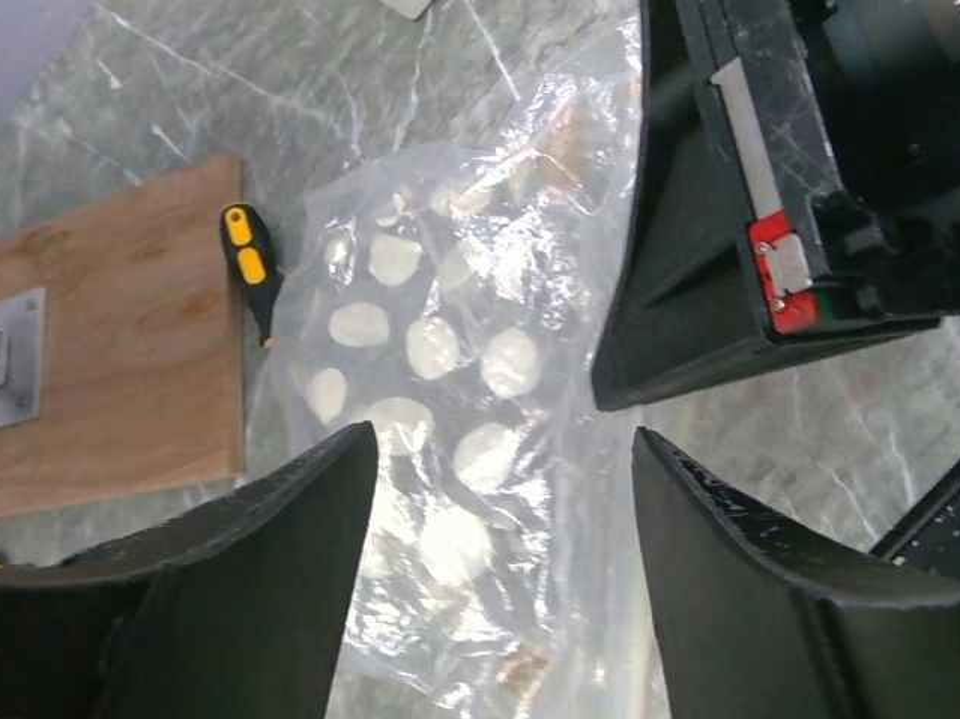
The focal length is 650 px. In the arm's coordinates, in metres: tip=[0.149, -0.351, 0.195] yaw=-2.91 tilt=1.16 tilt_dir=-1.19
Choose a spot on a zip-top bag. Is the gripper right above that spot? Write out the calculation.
Zip-top bag: pixel (451, 345)
Where the gripper would land: (630, 489)
Gap right in the image ~ -0.090 m
Gap up in the image ~ 0.074 m
Image right, in the arm's axes = (cos(yaw), sin(yaw)) = (cos(-2.91), sin(-2.91)) = (-0.973, -0.230)
Image up, in the arm's axes = (-sin(yaw), cos(yaw)) = (0.230, -0.973)
Move = gap right * image right + gap up * image up = -0.090 * (-0.973, -0.230) + 0.074 * (0.230, -0.973) = (0.105, -0.051) m
New position = tip + move = (0.149, -0.351) + (0.105, -0.051) = (0.254, -0.402) m
Length of the move = sqrt(0.105**2 + (-0.051)**2) = 0.117 m
Lined up (within 0.02 m)? 0.117 >= 0.02, so no
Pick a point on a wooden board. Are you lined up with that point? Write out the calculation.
Wooden board: pixel (75, 361)
Where the gripper would land: (630, 489)
Gap right in the image ~ -0.390 m
Gap up in the image ~ 0.089 m
Image right, in the arm's axes = (cos(yaw), sin(yaw)) = (cos(-2.91), sin(-2.91)) = (-0.973, -0.230)
Image up, in the arm's axes = (-sin(yaw), cos(yaw)) = (0.230, -0.973)
Move = gap right * image right + gap up * image up = -0.390 * (-0.973, -0.230) + 0.089 * (0.230, -0.973) = (0.400, 0.003) m
New position = tip + move = (0.149, -0.351) + (0.400, 0.003) = (0.549, -0.348) m
Length of the move = sqrt(0.400**2 + 0.003**2) = 0.400 m
Lined up (within 0.02 m)? 0.400 >= 0.02, so no
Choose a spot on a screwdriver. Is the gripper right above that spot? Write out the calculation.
Screwdriver: pixel (248, 255)
Where the gripper would land: (630, 489)
Gap right in the image ~ -0.228 m
Gap up in the image ~ 0.140 m
Image right, in the arm's axes = (cos(yaw), sin(yaw)) = (cos(-2.91), sin(-2.91)) = (-0.973, -0.230)
Image up, in the arm's axes = (-sin(yaw), cos(yaw)) = (0.230, -0.973)
Move = gap right * image right + gap up * image up = -0.228 * (-0.973, -0.230) + 0.140 * (0.230, -0.973) = (0.254, -0.084) m
New position = tip + move = (0.149, -0.351) + (0.254, -0.084) = (0.403, -0.435) m
Length of the move = sqrt(0.254**2 + (-0.084)**2) = 0.268 m
Lined up (within 0.02 m)? 0.268 >= 0.02, so no
